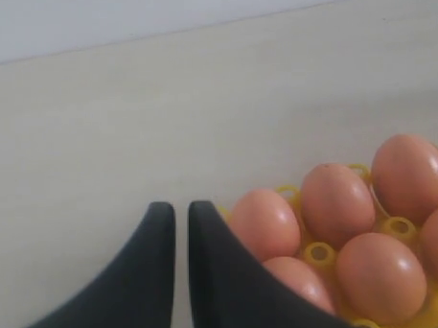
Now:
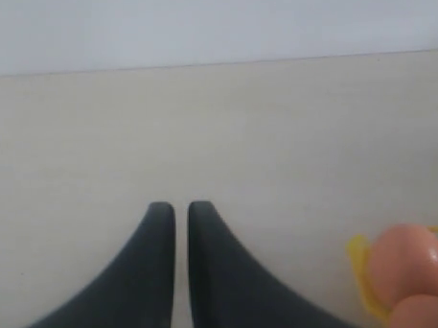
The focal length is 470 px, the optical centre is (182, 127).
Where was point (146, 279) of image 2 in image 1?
on the gripper
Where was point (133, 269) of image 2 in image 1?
on the gripper
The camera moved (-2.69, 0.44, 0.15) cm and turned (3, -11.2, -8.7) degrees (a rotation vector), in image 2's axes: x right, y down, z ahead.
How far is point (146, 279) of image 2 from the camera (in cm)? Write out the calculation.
In image 1: it moves with the camera, so can't triangulate
Depth by eye: about 7.8 cm
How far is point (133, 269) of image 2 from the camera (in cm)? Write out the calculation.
In image 1: it moves with the camera, so can't triangulate
Depth by eye: about 8.2 cm
